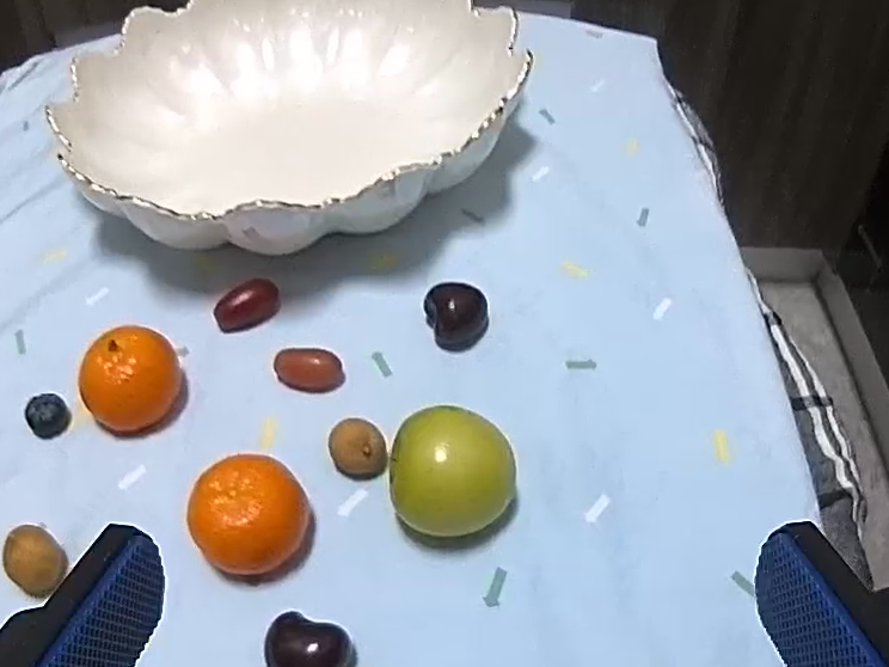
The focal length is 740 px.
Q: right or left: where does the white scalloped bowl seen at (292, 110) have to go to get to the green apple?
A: right
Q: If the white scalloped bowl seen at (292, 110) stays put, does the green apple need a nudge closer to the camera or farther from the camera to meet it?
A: farther
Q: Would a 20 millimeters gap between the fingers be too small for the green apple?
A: yes
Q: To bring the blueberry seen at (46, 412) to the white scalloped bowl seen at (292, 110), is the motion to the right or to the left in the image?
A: right
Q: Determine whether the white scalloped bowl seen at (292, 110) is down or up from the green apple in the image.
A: up
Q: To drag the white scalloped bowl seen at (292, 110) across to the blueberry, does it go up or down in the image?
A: down
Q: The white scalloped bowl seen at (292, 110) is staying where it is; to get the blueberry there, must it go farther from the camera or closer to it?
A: farther
